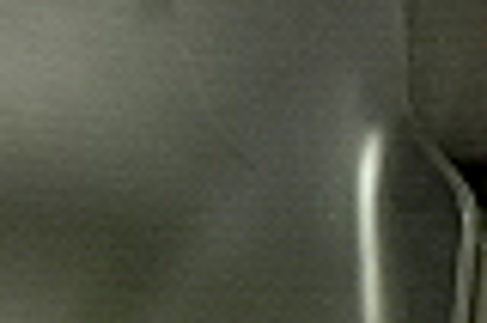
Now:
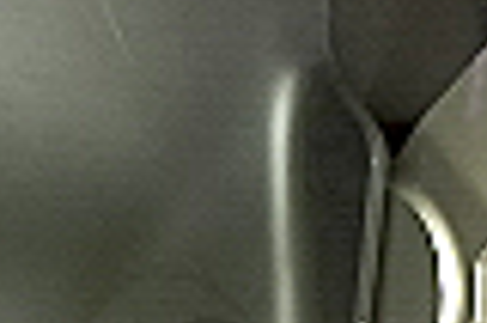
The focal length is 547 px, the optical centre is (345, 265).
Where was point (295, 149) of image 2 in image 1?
[380, 208]
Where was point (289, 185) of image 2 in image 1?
[375, 245]
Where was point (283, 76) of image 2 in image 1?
[368, 137]
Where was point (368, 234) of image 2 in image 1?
[461, 293]
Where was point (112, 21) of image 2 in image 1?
[205, 103]
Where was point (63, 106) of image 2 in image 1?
[163, 193]
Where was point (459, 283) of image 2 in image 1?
out of view
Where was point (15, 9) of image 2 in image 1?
[116, 104]
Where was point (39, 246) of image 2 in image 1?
out of view
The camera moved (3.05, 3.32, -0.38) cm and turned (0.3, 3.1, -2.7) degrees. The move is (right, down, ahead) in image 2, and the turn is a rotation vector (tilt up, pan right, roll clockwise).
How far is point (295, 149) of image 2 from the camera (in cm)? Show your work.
Same point in image 1: (380, 208)
Lens distortion: small
With the camera's turn undone = (380, 208) rotated by (-0.3, -3.1, 2.7) degrees = (353, 212)
Parallax in y = 212 − 149 = 63 px
Pixels from centre = 212 − 265 = -53 px
Depth = (focal length × move down − pixels from centre × move ahead) ÷ parallax = (547 × 3.32 − (-53) × (-0.38)) ÷ 63 = (1816.04 − 20.14) ÷ 63 = 1795.9 ÷ 63 = 28.5 cm
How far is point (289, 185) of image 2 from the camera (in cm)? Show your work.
Same point in image 1: (375, 245)
Lens distortion: small
With the camera's turn undone = (375, 245) rotated by (-0.3, -3.1, 2.7) degrees = (346, 249)
Parallax in y = 249 − 185 = 64 px
Pixels from centre = 249 − 265 = -16 px
Depth = (focal length × move down − pixels from centre × move ahead) ÷ parallax = (547 × 3.32 − (-16) × (-0.38)) ÷ 64 = (1816.04 − 6.08) ÷ 64 = 1809.96 ÷ 64 = 28.3 cm
